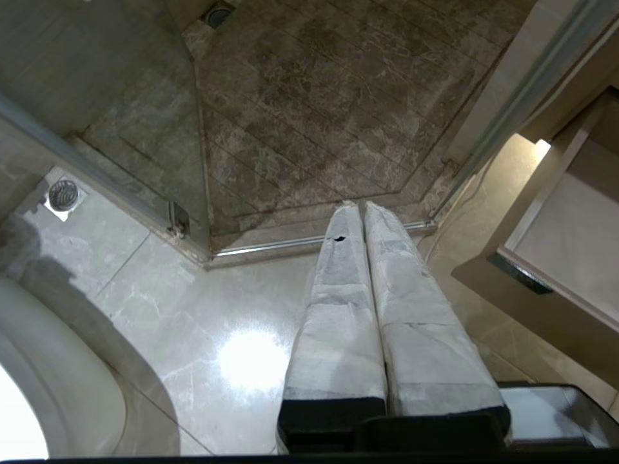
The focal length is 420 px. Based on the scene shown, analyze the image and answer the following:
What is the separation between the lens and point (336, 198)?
3.685 feet

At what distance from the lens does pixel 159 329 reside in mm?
1072

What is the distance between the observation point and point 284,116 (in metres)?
1.196

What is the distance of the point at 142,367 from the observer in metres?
1.049

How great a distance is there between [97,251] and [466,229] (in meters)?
0.996

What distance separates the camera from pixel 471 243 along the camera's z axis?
43.77 inches

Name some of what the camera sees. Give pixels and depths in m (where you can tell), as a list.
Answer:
- glass shower enclosure (144,112)
- floor tiles (182,321): 1.074 m

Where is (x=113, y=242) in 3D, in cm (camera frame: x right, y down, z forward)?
(-52.3, 3.0, 113.8)

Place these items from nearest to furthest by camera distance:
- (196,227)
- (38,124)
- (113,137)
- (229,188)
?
1. (38,124)
2. (113,137)
3. (196,227)
4. (229,188)

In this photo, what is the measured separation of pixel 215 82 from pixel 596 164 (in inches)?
39.30

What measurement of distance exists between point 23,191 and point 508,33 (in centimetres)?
145.3

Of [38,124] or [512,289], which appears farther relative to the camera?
[512,289]

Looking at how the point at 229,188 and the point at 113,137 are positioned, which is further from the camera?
the point at 229,188

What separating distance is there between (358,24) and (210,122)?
53.7cm

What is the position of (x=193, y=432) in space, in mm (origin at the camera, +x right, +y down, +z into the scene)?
(-277, 483, 1004)

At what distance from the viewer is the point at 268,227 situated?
1106 millimetres

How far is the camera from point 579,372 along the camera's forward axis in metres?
0.995

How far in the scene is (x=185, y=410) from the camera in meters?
1.018
